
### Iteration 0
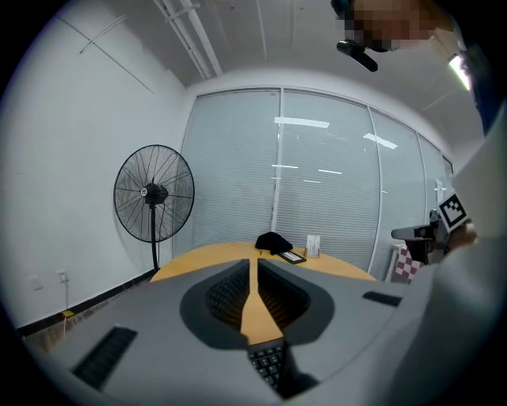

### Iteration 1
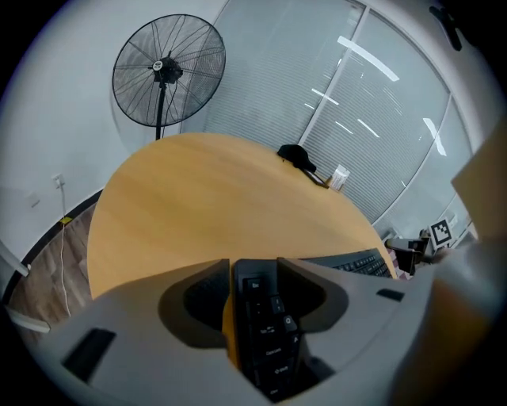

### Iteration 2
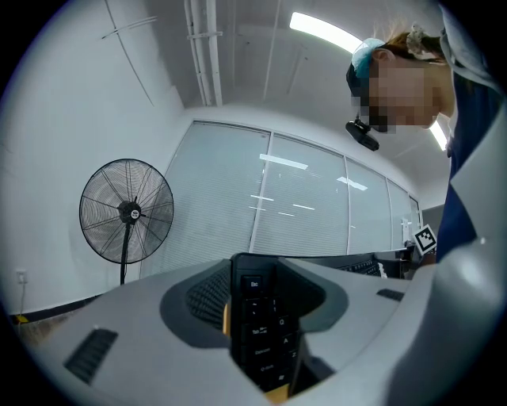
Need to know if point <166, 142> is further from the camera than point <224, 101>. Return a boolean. False
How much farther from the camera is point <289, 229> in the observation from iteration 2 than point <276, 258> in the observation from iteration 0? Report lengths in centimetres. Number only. 44.5
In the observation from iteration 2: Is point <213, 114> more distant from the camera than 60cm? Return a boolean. True
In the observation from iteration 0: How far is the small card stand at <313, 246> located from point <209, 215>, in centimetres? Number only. 91.1
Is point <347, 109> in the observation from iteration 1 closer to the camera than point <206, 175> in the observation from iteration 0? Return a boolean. True
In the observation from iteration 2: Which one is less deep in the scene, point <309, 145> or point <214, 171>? point <214, 171>
